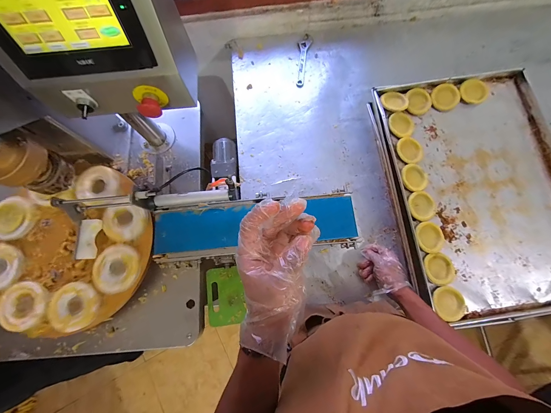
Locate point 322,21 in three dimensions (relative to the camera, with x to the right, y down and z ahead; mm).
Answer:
(150, -584, 758)

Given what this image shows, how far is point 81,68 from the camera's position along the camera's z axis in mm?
369

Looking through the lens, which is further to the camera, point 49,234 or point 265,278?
point 49,234

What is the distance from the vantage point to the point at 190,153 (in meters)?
0.68

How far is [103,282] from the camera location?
53.1cm

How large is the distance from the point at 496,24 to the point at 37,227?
1388 millimetres

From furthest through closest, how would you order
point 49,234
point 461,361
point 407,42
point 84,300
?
point 407,42 > point 49,234 > point 84,300 > point 461,361

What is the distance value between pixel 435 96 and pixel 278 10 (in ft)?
1.75

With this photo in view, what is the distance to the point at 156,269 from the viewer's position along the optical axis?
590 millimetres

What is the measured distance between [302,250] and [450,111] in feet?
2.23

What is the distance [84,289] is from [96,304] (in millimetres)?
40

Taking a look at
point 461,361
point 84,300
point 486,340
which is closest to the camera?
point 461,361

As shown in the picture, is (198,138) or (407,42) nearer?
(198,138)

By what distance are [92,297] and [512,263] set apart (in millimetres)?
969

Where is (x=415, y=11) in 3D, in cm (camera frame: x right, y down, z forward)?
(44.2, -61.8, 75.9)

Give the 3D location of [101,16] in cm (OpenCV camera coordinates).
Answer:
(-23.0, -25.2, 31.8)

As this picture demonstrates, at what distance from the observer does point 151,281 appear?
587 mm

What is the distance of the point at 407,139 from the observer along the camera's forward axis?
0.62m

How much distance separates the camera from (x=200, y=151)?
68.3cm

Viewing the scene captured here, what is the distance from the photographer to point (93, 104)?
1.435ft

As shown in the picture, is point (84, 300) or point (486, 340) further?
point (486, 340)

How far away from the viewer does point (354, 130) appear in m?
0.71

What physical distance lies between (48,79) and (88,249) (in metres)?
0.34
